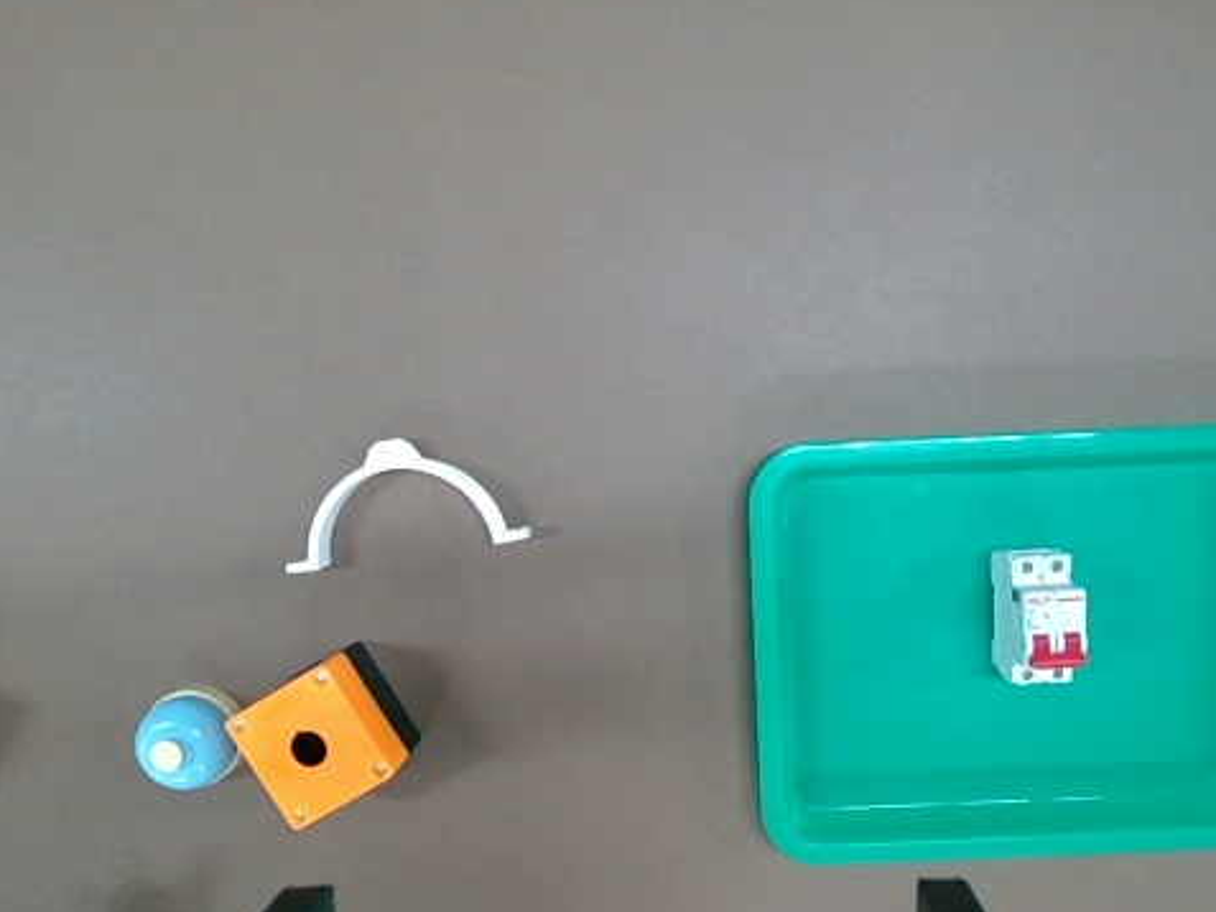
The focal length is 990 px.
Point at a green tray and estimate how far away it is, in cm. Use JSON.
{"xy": [903, 752], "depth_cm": 63.4}
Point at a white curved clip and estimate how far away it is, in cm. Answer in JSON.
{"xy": [393, 454], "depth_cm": 59.6}
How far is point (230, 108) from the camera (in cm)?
58.2
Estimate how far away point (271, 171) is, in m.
0.587
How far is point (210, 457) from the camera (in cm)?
61.2
